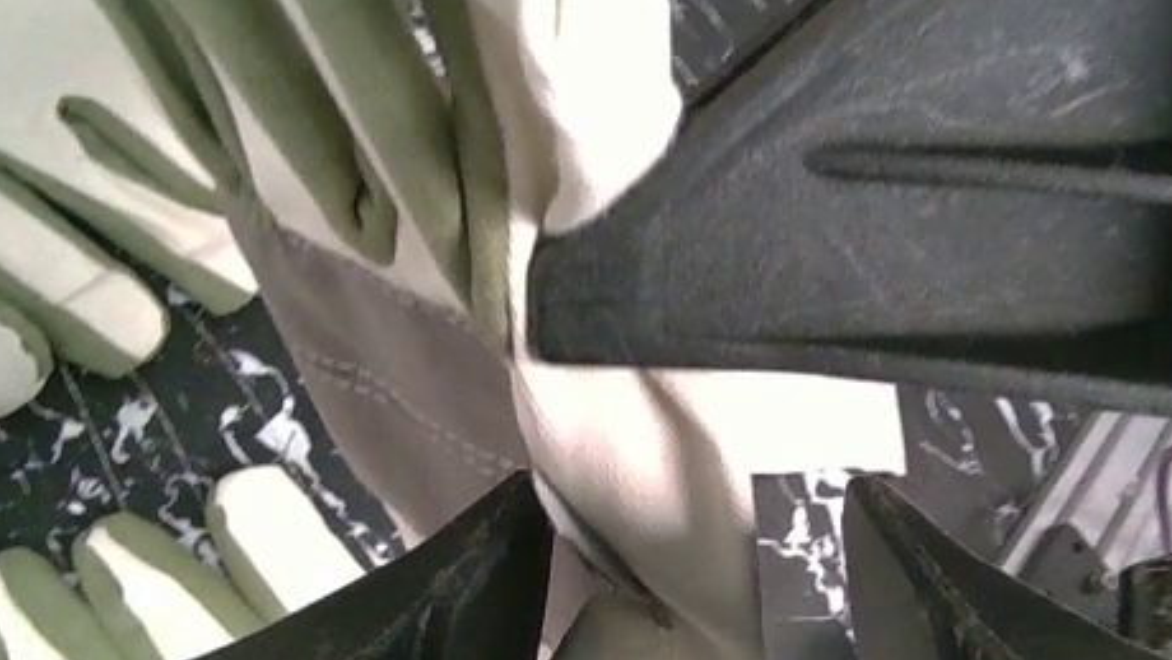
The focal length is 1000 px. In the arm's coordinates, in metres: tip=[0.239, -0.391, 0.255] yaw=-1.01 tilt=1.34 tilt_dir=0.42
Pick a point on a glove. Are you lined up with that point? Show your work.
Glove: at (34, 121)
Spot straight below the gripper: (696, 496)
Gap right in the picture ≈ -0.129 m
Gap up in the picture ≈ 0.166 m
Picture right, in the arm's axes = (cos(yaw), sin(yaw)) = (cos(-1.01), sin(-1.01)) = (0.532, -0.847)
Picture up, in the arm's axes = (-sin(yaw), cos(yaw)) = (0.847, 0.532)
Move = gap right × picture right + gap up × picture up = -0.129 × (0.532, -0.847) + 0.166 × (0.847, 0.532) = (0.072, 0.198) m
New position = tip + move = (0.239, -0.391) + (0.072, 0.198) = (0.311, -0.193) m
Length of the move = √(0.072² + 0.198²) = 0.211 m
Lined up (within 0.02 m)? 0.211 ≥ 0.02, so no
